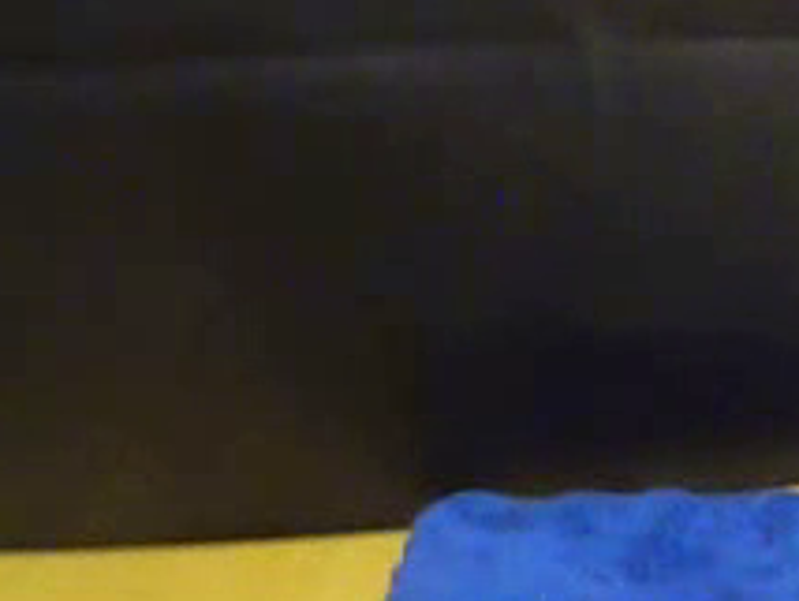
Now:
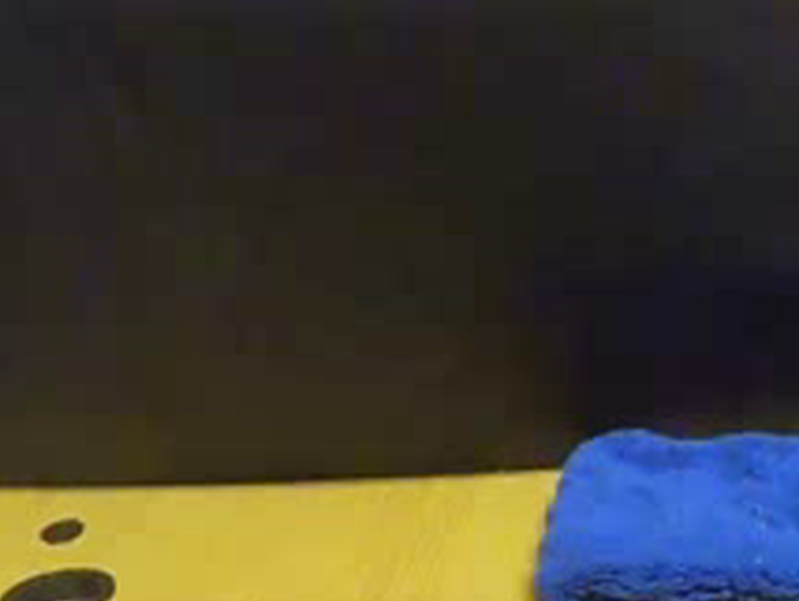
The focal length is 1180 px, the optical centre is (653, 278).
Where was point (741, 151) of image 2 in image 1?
[561, 223]
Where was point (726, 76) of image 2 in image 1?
[544, 153]
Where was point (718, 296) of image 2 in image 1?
[548, 361]
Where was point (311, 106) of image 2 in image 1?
[155, 189]
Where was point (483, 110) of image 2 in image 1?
[316, 190]
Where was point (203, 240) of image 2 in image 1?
[61, 317]
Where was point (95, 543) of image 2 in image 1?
out of view
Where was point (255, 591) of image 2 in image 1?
out of view
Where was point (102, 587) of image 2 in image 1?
out of view
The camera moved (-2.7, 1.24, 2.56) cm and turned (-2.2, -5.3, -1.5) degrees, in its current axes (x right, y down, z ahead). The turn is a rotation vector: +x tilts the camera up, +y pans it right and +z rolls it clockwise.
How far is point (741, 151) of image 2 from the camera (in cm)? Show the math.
In image 1: (561, 223)
Lens distortion: too large to triangulate
Depth: about 47.3 cm
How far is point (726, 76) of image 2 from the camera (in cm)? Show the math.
In image 1: (544, 153)
Lens distortion: too large to triangulate
Depth: about 45.8 cm
